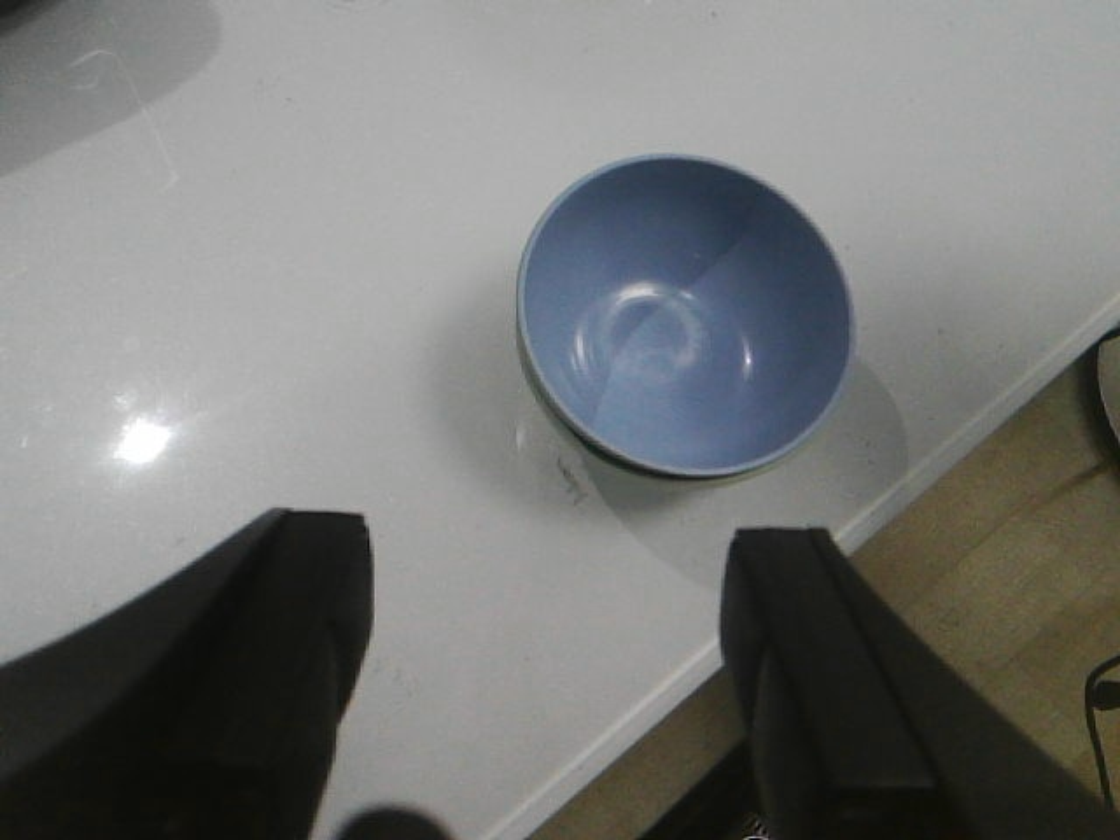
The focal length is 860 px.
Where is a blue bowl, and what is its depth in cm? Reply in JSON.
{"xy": [686, 331], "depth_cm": 38.6}
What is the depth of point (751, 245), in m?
0.37
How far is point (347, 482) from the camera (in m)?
0.37
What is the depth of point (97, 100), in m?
0.45
